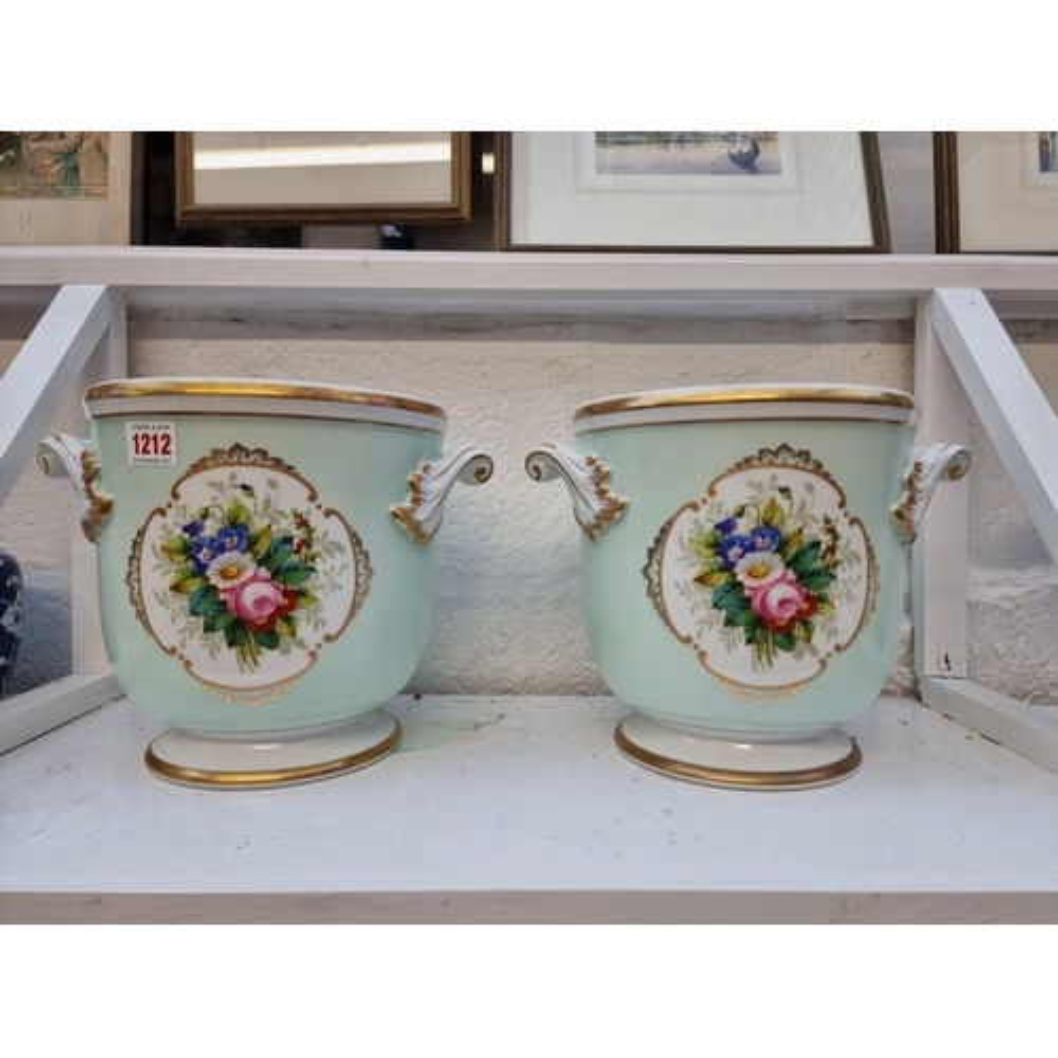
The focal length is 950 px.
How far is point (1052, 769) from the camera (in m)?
0.585
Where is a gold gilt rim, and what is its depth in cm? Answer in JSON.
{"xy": [254, 392], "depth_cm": 53.9}
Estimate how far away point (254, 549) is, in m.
0.548
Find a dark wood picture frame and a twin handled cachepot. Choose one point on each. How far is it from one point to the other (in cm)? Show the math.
Dark wood picture frame: pixel (705, 246), depth ≈ 72.4 cm
Twin handled cachepot: pixel (263, 566), depth ≈ 54.9 cm
Gap across the image ≈ 37.1 cm
Depth gap = 72.4 - 54.9 = 17.5 cm
Total distance = √(gap across the image² + depth gap²) = √(37.1² + 17.5²) = 41.0 cm
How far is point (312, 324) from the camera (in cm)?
76.1
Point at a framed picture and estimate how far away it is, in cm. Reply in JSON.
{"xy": [690, 191], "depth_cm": 74.1}
